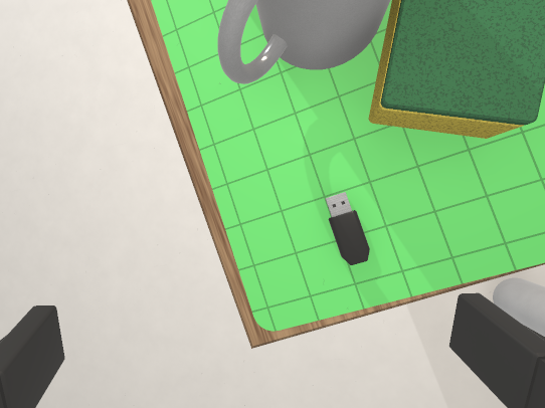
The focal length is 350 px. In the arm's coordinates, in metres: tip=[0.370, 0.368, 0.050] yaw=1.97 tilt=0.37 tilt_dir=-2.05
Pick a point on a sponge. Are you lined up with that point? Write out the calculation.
Sponge: at (466, 45)
Going straight down, the gripper lands at: (285, 255)
Offset right in the picture ≈ 0.087 m
Offset up in the picture ≈ 0.103 m
Picture right, in the arm's axes = (cos(yaw), sin(yaw)) = (cos(1.97), sin(1.97)) = (-0.389, 0.921)
Picture up, in the arm's axes = (-sin(yaw), cos(yaw)) = (-0.921, -0.389)
Move = offset right * picture right + offset up * picture up = 0.087 * (-0.389, 0.921) + 0.103 * (-0.921, -0.389) = (-0.129, 0.040) m
New position = tip + move = (0.370, 0.368) + (-0.129, 0.040) = (0.241, 0.408) m
Length of the move = sqrt((-0.129)^2 + 0.040^2) = 0.135 m
Lined up (within 0.02 m)? 0.135 >= 0.02, so no
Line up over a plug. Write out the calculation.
Plug: at (347, 230)
Going straight down, the gripper lands at: (285, 255)
Offset right in the picture ≈ 0.036 m
Offset up in the picture ≈ 0.016 m
Picture right, in the arm's axes = (cos(yaw), sin(yaw)) = (cos(1.97), sin(1.97)) = (-0.389, 0.921)
Picture up, in the arm's axes = (-sin(yaw), cos(yaw)) = (-0.921, -0.389)
Move = offset right * picture right + offset up * picture up = 0.036 * (-0.389, 0.921) + 0.016 * (-0.921, -0.389) = (-0.029, 0.027) m
New position = tip + move = (0.370, 0.368) + (-0.029, 0.027) = (0.341, 0.395) m
Length of the move = sqrt((-0.029)^2 + 0.027^2) = 0.040 m
Lined up before moving (within 0.02 m)? 0.040 >= 0.02, so no
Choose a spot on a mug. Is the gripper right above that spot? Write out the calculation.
Mug: at (307, 10)
Going straight down, the gripper lands at: (285, 255)
Offset right in the picture ≈ 0.015 m
Offset up in the picture ≈ 0.116 m
Picture right, in the arm's axes = (cos(yaw), sin(yaw)) = (cos(1.97), sin(1.97)) = (-0.389, 0.921)
Picture up, in the arm's axes = (-sin(yaw), cos(yaw)) = (-0.921, -0.389)
Move = offset right * picture right + offset up * picture up = 0.015 * (-0.389, 0.921) + 0.116 * (-0.921, -0.389) = (-0.113, -0.031) m
New position = tip + move = (0.370, 0.368) + (-0.113, -0.031) = (0.257, 0.337) m
Length of the move = sqrt((-0.113)^2 + (-0.031)^2) = 0.117 m
Lined up (within 0.02 m)? 0.117 >= 0.02, so no
